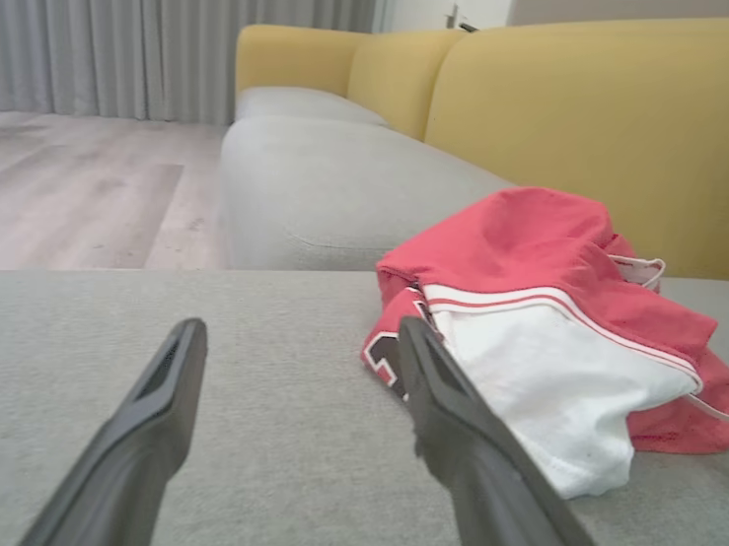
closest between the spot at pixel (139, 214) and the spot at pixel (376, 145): The spot at pixel (376, 145)
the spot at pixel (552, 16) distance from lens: 1.60 m
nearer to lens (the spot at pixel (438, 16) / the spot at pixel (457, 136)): The spot at pixel (457, 136)
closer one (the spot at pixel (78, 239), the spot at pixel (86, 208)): The spot at pixel (78, 239)
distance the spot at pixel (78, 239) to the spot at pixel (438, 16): 1.97 m
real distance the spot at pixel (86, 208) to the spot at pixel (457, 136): 1.23 m
